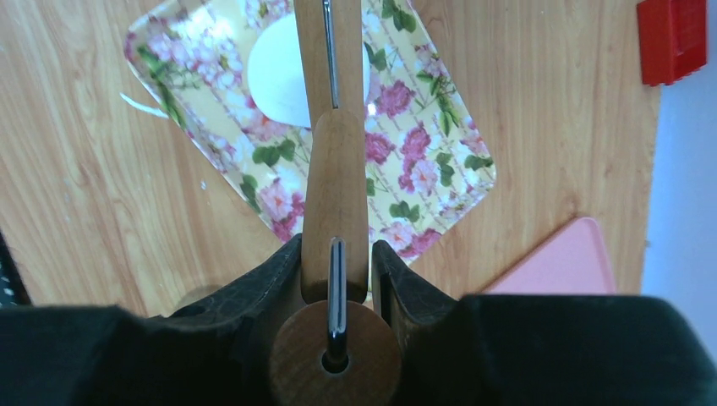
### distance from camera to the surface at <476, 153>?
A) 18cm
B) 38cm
B

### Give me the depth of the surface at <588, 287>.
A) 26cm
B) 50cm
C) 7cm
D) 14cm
B

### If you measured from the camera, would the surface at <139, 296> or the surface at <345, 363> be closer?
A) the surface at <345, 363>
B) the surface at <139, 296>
A

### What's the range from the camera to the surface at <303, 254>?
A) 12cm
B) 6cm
A

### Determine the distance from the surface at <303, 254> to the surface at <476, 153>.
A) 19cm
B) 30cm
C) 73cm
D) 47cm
B

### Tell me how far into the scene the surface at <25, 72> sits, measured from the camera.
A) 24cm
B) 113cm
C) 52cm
A

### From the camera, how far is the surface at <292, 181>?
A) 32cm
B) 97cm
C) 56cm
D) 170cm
A

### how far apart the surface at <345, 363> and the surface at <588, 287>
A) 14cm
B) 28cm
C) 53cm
C

